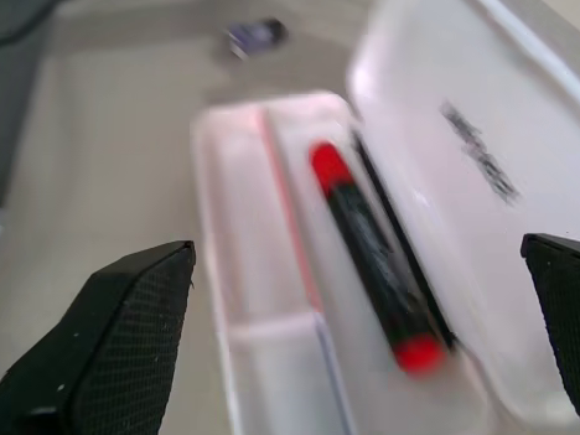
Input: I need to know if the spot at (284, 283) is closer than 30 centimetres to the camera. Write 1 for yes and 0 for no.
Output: 1
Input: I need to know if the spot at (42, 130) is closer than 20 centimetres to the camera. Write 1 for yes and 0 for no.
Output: 0
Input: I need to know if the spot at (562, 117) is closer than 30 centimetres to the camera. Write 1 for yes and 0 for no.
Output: 1
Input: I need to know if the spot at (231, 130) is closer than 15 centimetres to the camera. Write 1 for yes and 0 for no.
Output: 0
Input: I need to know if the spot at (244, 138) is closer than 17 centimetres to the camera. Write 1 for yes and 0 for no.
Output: 0
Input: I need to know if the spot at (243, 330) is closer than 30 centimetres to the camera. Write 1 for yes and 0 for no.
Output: 1
